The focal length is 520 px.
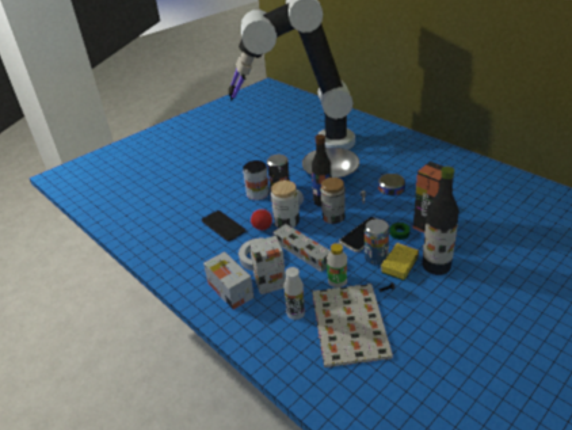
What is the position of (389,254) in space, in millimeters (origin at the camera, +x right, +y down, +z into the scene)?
(275, 104, 1367)

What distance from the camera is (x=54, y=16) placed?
90.93 inches

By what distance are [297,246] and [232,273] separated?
0.684 ft

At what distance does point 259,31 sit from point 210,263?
724 millimetres

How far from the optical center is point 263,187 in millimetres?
1635

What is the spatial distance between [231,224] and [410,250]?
1.744ft

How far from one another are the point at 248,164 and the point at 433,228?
24.95 inches

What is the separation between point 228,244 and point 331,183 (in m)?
0.34

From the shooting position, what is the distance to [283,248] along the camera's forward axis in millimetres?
1464

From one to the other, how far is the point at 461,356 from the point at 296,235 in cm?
53.8

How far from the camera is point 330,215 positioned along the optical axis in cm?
150.8

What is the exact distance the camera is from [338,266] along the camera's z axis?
1285 millimetres

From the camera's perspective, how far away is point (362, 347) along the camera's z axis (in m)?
1.16

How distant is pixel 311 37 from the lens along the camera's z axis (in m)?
1.62

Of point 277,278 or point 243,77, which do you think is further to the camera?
point 243,77

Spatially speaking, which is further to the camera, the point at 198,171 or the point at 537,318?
the point at 198,171

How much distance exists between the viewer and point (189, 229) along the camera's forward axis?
156.7 centimetres

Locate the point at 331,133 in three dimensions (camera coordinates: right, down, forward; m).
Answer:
(0.163, -0.292, 1.846)

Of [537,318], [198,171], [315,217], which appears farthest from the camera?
[198,171]

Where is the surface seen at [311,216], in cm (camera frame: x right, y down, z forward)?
(7.6, 0.4, 157.2)

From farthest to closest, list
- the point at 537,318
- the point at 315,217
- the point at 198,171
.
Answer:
the point at 198,171 > the point at 315,217 > the point at 537,318

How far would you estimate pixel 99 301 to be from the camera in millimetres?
2510

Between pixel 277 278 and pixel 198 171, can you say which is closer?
pixel 277 278
